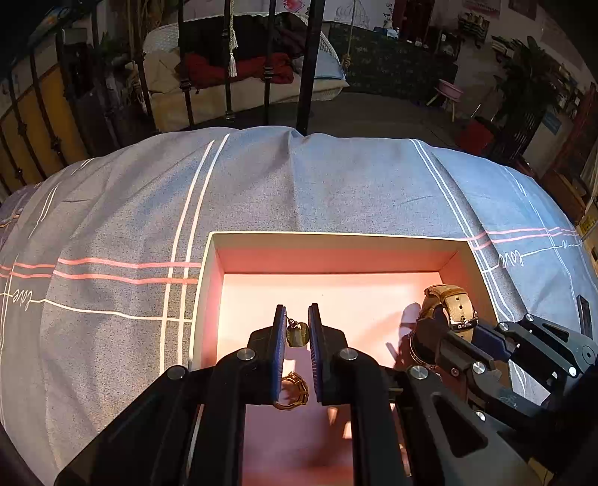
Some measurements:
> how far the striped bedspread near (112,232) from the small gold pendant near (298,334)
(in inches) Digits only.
7.2
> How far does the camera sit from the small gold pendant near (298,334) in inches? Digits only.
4.6
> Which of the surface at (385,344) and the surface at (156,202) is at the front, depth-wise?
surface at (385,344)
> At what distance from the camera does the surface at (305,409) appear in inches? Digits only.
4.7
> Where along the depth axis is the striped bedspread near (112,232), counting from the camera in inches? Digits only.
6.1
